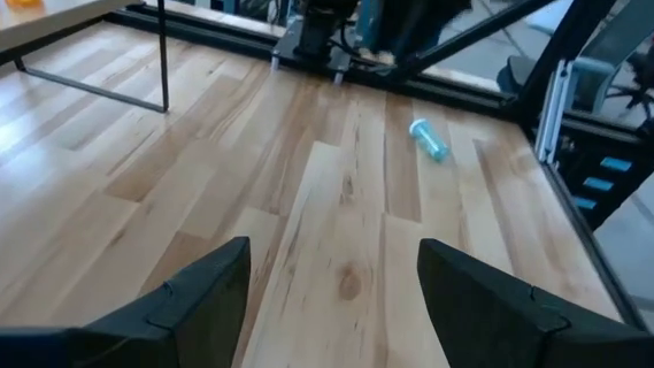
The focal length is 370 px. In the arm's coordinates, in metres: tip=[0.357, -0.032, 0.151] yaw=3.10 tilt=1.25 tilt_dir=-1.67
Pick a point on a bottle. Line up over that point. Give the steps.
Bottle: at (422, 131)
Spot straight below the gripper: below the picture
Offset right in the picture ≈ 0.170 m
Offset up in the picture ≈ 0.370 m
Picture right, in the arm's axes = (cos(yaw), sin(yaw)) = (cos(3.10), sin(3.10)) = (-0.999, 0.042)
Picture up, in the arm's axes = (-sin(yaw), cos(yaw)) = (-0.042, -0.999)
Move = offset right × picture right + offset up × picture up = 0.170 × (-0.999, 0.042) + 0.370 × (-0.042, -0.999) = (-0.185, -0.362) m
Goal = tip + move = (0.357, -0.032) + (-0.185, -0.362) = (0.172, -0.394) m
Distance to move = √((-0.185)² + (-0.362)²) = 0.407 m
Lined up already (within 0.02 m)? 0.407 ≥ 0.02, so no
